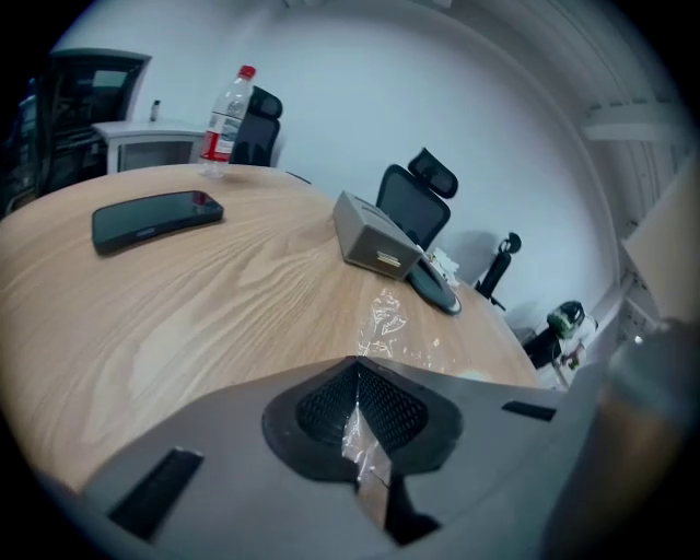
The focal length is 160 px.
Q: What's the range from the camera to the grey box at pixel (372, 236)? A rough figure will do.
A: 9 in
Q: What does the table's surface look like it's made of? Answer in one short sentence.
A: It looks like light wood or a wood-effect laminate.
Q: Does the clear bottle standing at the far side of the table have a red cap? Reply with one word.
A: Yes
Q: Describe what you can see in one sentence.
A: A wide-angle view shows a gripper over a wooden table holding a dark phone, a bottle and a grey box, with black office chairs and a white wall behind.
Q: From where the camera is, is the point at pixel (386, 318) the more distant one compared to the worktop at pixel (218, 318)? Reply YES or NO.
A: YES
